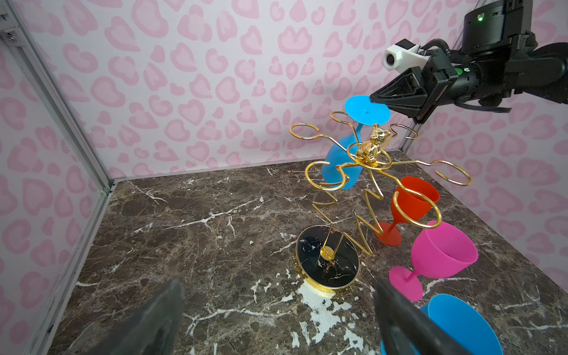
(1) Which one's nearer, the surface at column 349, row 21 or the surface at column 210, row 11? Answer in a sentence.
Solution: The surface at column 210, row 11 is nearer.
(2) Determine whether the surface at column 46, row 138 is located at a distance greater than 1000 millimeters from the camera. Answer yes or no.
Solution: No.
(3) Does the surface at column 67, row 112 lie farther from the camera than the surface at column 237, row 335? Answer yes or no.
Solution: Yes.
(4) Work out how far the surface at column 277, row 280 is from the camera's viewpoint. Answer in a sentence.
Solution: It's roughly 449 millimeters from the lens.
